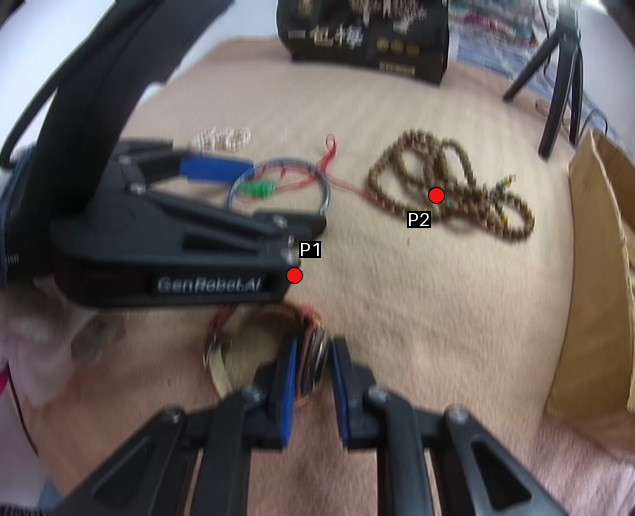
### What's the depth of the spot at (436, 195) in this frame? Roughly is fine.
~0.16 meters

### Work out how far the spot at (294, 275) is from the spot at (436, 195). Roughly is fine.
~0.12 meters

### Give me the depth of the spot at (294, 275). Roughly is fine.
~0.09 meters

